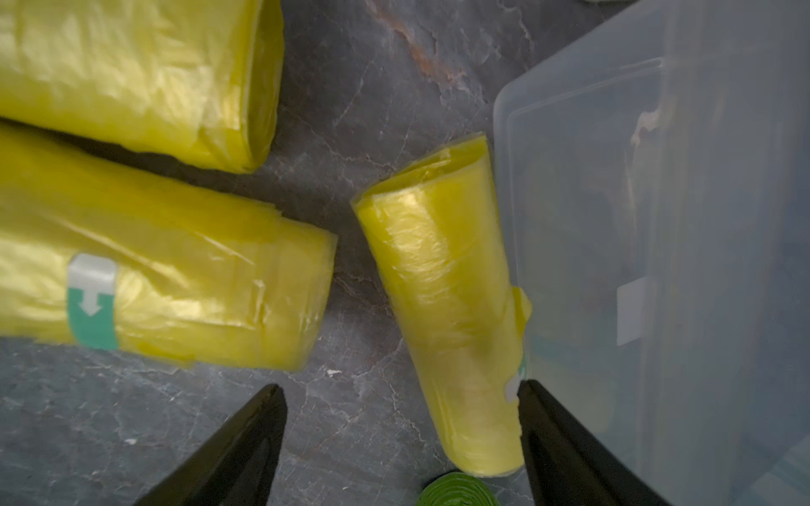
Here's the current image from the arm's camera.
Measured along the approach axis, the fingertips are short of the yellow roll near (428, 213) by 2 centimetres.
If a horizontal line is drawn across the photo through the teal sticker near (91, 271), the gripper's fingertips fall below it.
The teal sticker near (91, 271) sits 9 centimetres from the gripper's fingertips.
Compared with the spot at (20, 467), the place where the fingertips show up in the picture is higher.
